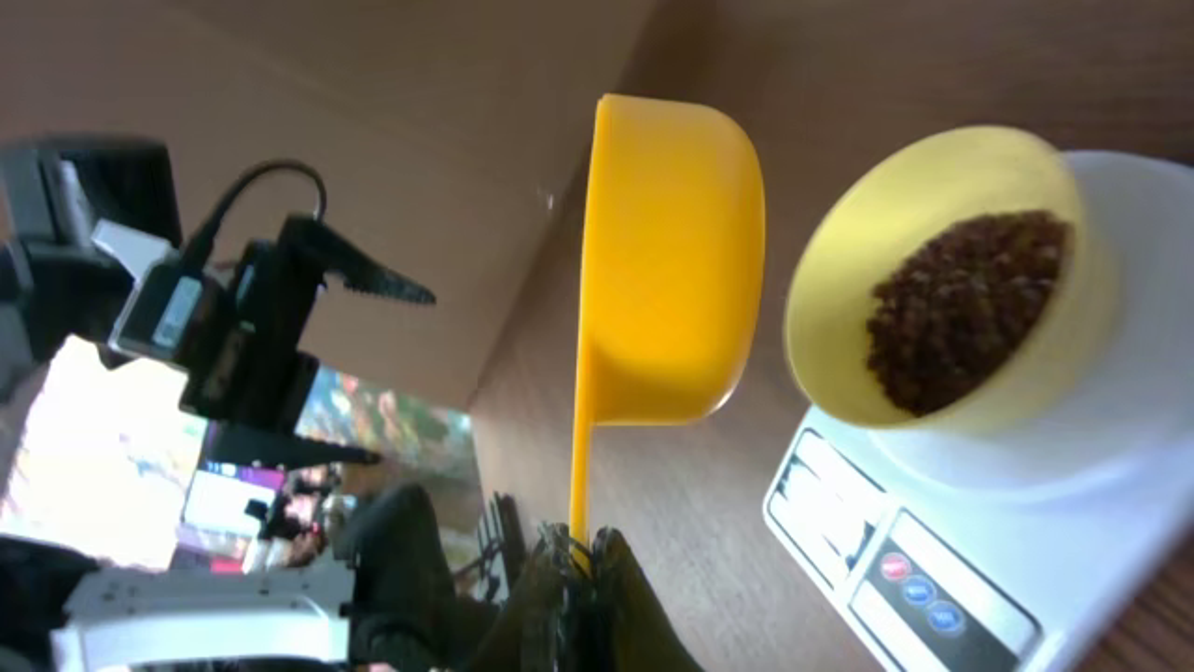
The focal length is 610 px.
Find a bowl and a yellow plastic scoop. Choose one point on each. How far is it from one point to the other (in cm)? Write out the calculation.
Bowl: pixel (976, 170), depth ≈ 23.3 cm
Yellow plastic scoop: pixel (674, 208), depth ≈ 10.4 cm
Difference in the image plane ≈ 14.1 cm
Depth difference = 23.3 - 10.4 = 12.9 cm
Total distance = √(difference in the image plane² + depth difference²) = √(14.1² + 12.9²) = 19.1 cm
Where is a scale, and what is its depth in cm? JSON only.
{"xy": [980, 544], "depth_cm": 23.0}
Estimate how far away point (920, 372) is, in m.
0.250
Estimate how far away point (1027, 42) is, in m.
0.319
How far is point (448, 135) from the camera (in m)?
0.923
